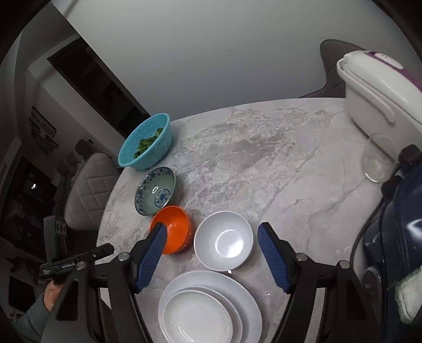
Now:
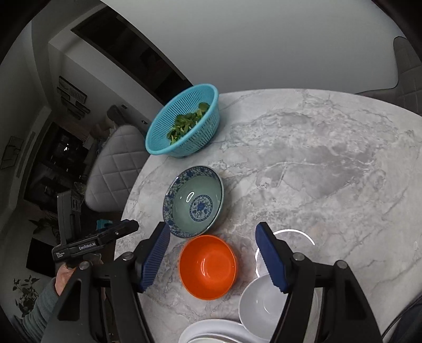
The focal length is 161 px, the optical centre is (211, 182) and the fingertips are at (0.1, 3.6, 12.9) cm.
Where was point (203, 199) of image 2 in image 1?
[163, 191]
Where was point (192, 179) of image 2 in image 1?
[155, 178]
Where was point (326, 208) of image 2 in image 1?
[248, 175]
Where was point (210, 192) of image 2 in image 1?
[168, 186]
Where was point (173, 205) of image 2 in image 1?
[142, 199]
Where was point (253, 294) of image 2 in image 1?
[204, 234]
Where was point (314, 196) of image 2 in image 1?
[238, 171]
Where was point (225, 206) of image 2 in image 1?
[178, 192]
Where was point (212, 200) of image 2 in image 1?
[170, 191]
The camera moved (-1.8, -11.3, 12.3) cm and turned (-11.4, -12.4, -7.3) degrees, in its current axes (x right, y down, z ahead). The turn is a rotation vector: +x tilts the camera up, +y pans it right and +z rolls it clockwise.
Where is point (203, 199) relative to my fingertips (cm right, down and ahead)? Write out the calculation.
Same point in image 1: (163, 191)
Lens distortion: small
Corrected for the turn = (163, 191) rotated by (11.4, 12.4, 7.3) degrees = (200, 155)
Parallax in y = 155 - 199 = -44 px
Pixels from centre = 155 - 182 = -27 px
Depth = (focal length * move down - pixels from centre * move ahead) / parallax = (161 * (-11.3) - (-27) * 12.3) / (-44) = (-1819.3 - (-332.1)) / (-44) = -1487.2 / (-44) = 33.8 cm
Right of the camera = (x - centre x) * depth / focal length = (203 - 211) * 33.8 / 161 = -1.7 cm
Down from the camera = (y - centre y) * depth / focal length = (199 - 182) * 33.8 / 161 = 3.6 cm
Offset = (right, down, depth) - fingertips = (-1.7, 3.6, 33.8) - (0.1, 3.6, 12.9) = (-1.8, 0.0, 20.9) cm
Is that point where the fingertips would close? no
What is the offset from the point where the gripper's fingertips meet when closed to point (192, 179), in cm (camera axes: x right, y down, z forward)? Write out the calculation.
Same point in image 1: (155, 178)
Lens distortion: small
Corrected for the turn = (155, 178) rotated by (11.4, 12.4, 7.3) degrees = (194, 141)
Parallax in y = 141 - 179 = -38 px
Pixels from centre = 141 - 182 = -41 px
Depth = (focal length * move down - pixels from centre * move ahead) / parallax = (161 * (-11.3) - (-41) * 12.3) / (-38) = (-1819.3 - (-504.3)) / (-38) = -1315 / (-38) = 34.6 cm
Right of the camera ~ -4.1 cm
Down from the camera ~ -0.8 cm
Offset = (right, down, depth) - fingertips = (-4.1, -0.8, 34.6) - (0.1, 3.6, 12.9) = (-4.2, -4.4, 21.7) cm
Is that point where the fingertips would close? no
